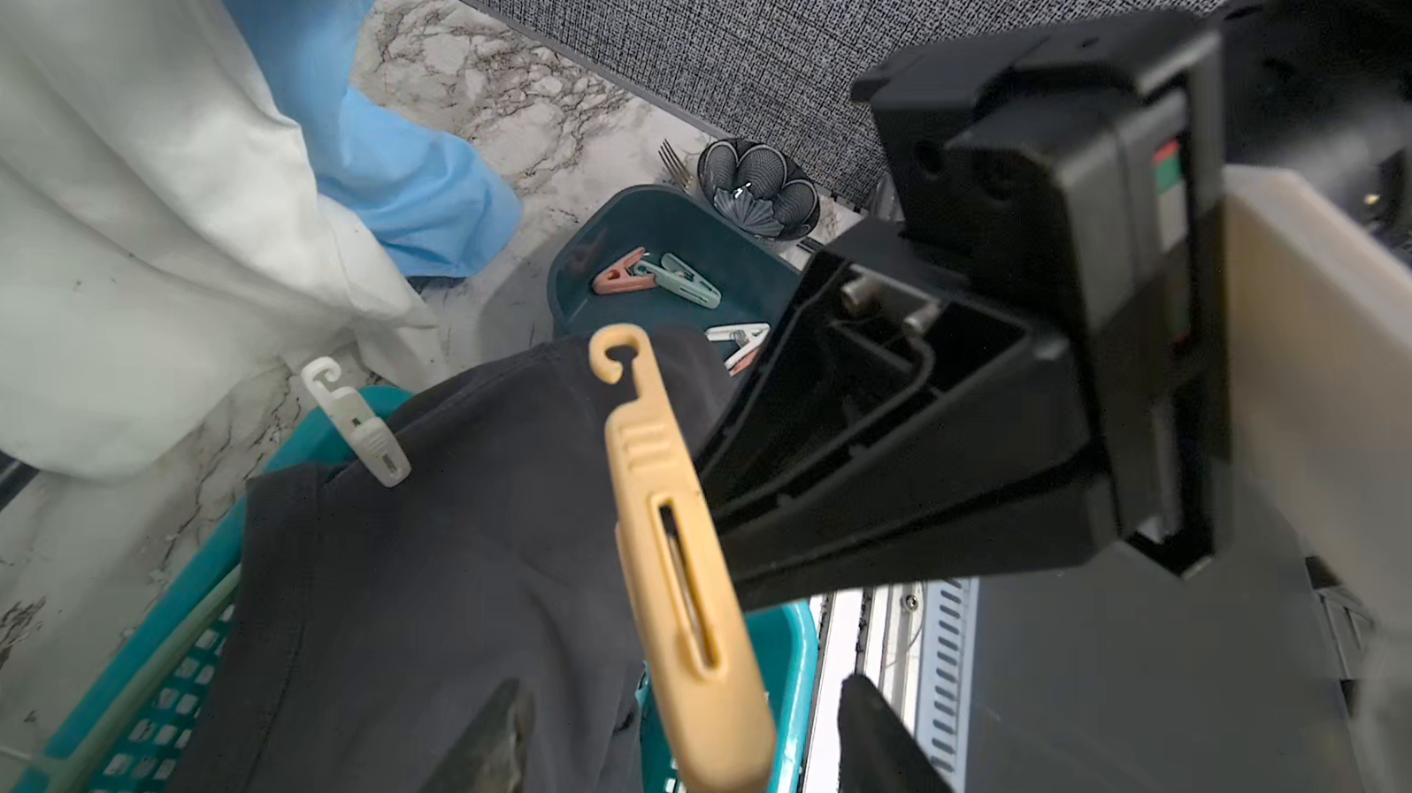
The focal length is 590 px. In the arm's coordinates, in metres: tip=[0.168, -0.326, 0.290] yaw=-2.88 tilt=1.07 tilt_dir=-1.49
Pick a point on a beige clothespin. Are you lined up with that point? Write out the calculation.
Beige clothespin: pixel (672, 563)
Going straight down, the gripper lands at: (673, 704)
Gap right in the picture ~ -0.006 m
Gap up in the picture ~ 0.015 m
Picture right, in the arm's axes = (cos(yaw), sin(yaw)) = (cos(-2.88), sin(-2.88)) = (-0.966, -0.259)
Picture up, in the arm's axes = (-sin(yaw), cos(yaw)) = (0.259, -0.966)
Move = gap right * picture right + gap up * picture up = -0.006 * (-0.966, -0.259) + 0.015 * (0.259, -0.966) = (0.010, -0.013) m
Target = tip + move = (0.168, -0.326) + (0.010, -0.013) = (0.178, -0.339) m
Length of the move = sqrt(0.010**2 + (-0.013)**2) = 0.016 m
Lined up (within 0.02 m)? 0.016 < 0.02, so yes
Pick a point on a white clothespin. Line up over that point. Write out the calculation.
White clothespin: pixel (356, 422)
Going straight down, the gripper lands at: (673, 704)
Gap right in the picture ~ -0.089 m
Gap up in the picture ~ 0.104 m
Picture right, in the arm's axes = (cos(yaw), sin(yaw)) = (cos(-2.88), sin(-2.88)) = (-0.966, -0.259)
Picture up, in the arm's axes = (-sin(yaw), cos(yaw)) = (0.259, -0.966)
Move = gap right * picture right + gap up * picture up = -0.089 * (-0.966, -0.259) + 0.104 * (0.259, -0.966) = (0.113, -0.077) m
Target = tip + move = (0.168, -0.326) + (0.113, -0.077) = (0.281, -0.403) m
Length of the move = sqrt(0.113**2 + (-0.077)**2) = 0.137 m
Lined up already (within 0.02 m)? 0.137 >= 0.02, so no
